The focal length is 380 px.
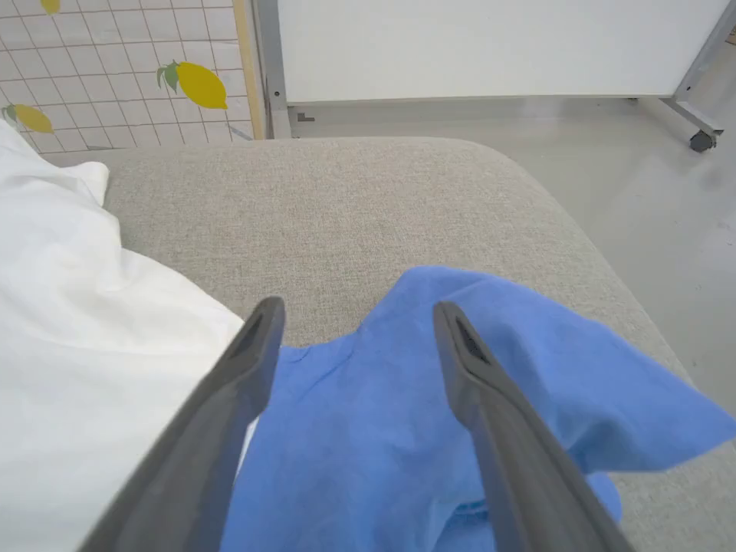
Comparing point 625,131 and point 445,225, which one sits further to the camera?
point 625,131

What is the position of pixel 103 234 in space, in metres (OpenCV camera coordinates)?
(-0.148, -0.023, 0.201)

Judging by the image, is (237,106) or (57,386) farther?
(237,106)

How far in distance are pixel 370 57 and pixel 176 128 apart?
483mm

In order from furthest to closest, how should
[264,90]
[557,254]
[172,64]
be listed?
1. [264,90]
2. [172,64]
3. [557,254]

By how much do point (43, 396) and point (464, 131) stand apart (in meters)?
1.10

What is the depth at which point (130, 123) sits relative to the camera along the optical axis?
0.73 metres

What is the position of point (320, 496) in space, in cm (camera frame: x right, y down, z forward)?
(-1.8, 8.4, 14.2)

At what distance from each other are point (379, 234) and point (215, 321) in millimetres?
117

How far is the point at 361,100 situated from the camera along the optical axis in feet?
3.23

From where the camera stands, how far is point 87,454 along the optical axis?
0.478 ft

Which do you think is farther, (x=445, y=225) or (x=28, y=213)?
(x=445, y=225)

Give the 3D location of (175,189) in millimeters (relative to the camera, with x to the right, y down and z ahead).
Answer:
(-141, -63, 267)

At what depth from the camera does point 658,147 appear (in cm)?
108.4

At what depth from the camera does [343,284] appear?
0.717 feet

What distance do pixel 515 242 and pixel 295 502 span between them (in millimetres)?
208

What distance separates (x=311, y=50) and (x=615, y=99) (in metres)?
1.00

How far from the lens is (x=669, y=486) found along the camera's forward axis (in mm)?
165

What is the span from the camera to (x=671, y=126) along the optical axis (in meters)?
1.16

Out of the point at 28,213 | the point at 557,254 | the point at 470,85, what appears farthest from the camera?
the point at 470,85

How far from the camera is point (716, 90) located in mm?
1310

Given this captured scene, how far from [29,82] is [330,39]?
611mm

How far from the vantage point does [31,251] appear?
0.598 feet
